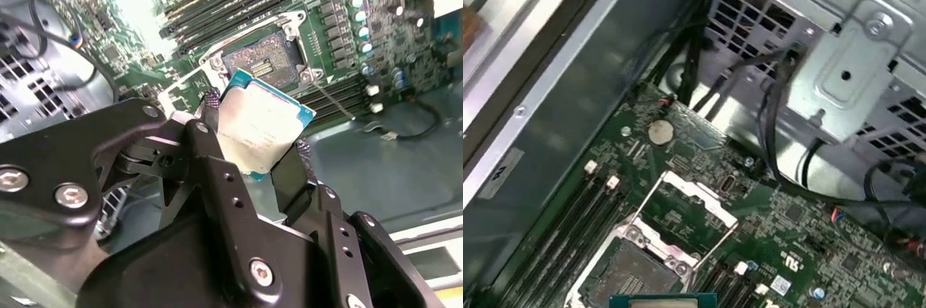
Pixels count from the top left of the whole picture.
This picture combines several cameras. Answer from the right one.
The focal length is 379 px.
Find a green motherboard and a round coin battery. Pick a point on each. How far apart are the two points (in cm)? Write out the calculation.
Green motherboard: pixel (805, 273), depth ≈ 29.3 cm
Round coin battery: pixel (663, 131), depth ≈ 29.7 cm
Difference in the image plane ≈ 15.7 cm
Depth difference = 29.7 - 29.3 = 0.4 cm
Straight-line distance = sqrt(difference in the image plane^2 + depth difference^2) = sqrt(15.7^2 + 0.4^2) = 15.7 cm
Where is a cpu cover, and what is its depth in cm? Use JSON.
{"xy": [690, 207], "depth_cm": 29.8}
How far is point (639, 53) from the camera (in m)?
0.269
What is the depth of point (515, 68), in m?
0.153
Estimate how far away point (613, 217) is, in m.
0.297
